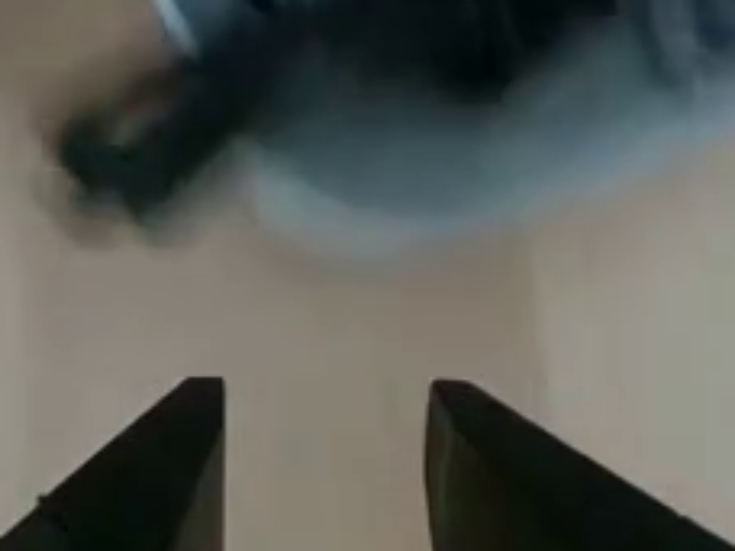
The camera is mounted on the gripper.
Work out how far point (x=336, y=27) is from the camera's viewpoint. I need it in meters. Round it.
About 0.19 meters.
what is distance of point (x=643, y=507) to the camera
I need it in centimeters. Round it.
The depth is 8 centimeters.
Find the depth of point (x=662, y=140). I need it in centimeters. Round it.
Estimated at 21 centimeters.
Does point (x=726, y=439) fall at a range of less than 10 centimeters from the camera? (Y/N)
N
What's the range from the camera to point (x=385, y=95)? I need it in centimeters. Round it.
Its depth is about 20 centimeters.
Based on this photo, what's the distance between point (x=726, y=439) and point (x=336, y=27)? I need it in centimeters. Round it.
Around 10 centimeters, point to point.
